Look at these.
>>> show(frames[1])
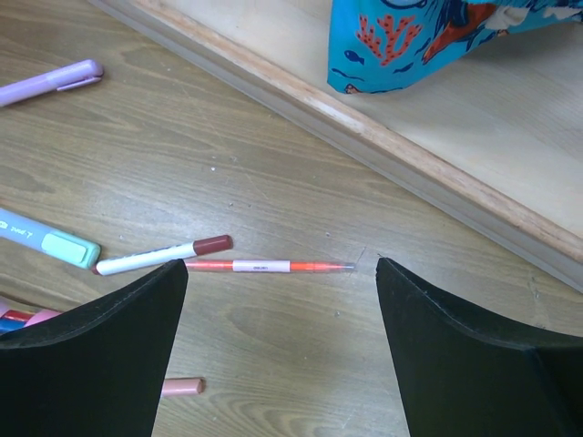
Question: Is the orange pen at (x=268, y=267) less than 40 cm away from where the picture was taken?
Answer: yes

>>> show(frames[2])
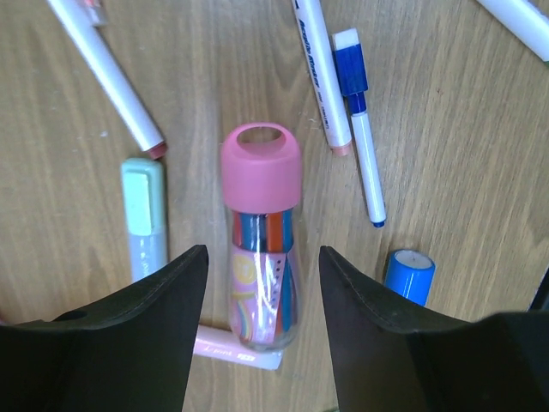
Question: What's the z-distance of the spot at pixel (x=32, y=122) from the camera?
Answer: about 19 cm

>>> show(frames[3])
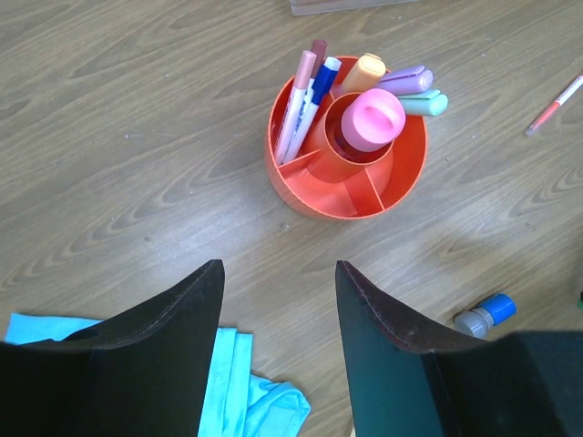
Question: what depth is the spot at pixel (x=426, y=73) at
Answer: about 30 cm

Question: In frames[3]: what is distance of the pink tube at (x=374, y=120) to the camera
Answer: about 26 cm

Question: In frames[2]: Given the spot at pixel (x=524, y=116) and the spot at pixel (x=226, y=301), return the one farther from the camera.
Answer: the spot at pixel (x=226, y=301)

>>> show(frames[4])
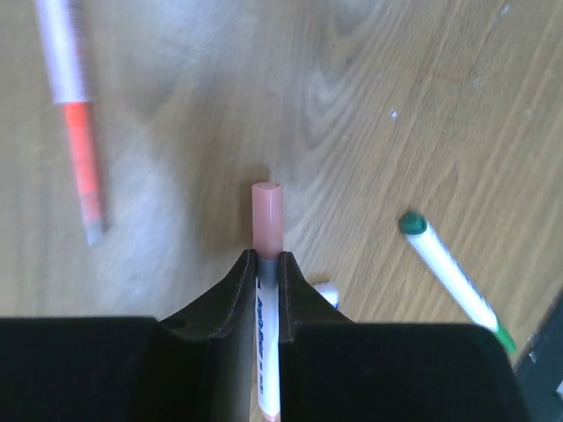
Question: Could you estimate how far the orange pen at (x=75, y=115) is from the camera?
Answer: about 12 cm

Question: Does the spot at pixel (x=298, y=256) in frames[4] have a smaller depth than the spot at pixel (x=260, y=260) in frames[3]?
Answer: yes

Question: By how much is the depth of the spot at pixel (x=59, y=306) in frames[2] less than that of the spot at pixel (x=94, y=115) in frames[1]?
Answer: 9 cm

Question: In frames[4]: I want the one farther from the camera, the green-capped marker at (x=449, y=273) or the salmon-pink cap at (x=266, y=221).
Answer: the green-capped marker

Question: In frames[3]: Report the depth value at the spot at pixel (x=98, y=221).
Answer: about 39 cm

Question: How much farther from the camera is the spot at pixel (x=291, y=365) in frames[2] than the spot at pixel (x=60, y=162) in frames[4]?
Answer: 14 cm

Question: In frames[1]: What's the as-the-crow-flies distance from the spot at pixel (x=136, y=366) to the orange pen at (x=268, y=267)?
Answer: about 20 cm

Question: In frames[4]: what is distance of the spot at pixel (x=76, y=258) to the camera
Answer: about 15 cm

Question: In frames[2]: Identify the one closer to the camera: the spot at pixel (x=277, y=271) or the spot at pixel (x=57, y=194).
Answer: the spot at pixel (x=277, y=271)

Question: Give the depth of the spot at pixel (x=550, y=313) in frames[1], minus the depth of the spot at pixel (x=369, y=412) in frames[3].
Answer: 21 cm

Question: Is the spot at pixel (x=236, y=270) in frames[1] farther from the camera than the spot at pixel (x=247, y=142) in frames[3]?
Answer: no

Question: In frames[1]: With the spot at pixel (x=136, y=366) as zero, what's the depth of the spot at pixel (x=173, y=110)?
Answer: about 24 cm

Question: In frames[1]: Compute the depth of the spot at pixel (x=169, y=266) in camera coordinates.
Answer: about 13 cm

